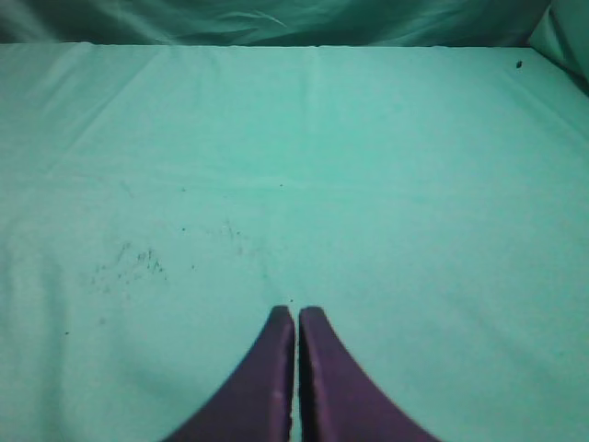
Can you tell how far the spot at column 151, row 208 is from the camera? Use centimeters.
37.4 cm
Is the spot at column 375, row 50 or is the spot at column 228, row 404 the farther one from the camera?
the spot at column 375, row 50
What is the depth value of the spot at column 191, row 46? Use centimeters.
67.7 cm
